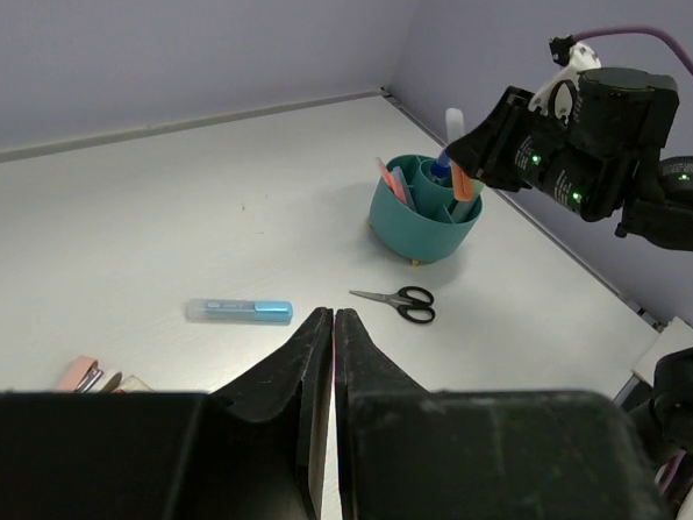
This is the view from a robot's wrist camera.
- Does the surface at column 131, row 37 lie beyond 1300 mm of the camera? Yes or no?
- no
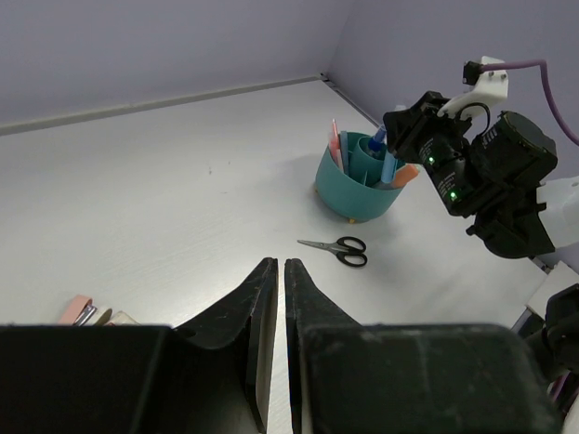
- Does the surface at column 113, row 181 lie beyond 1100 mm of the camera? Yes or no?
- no
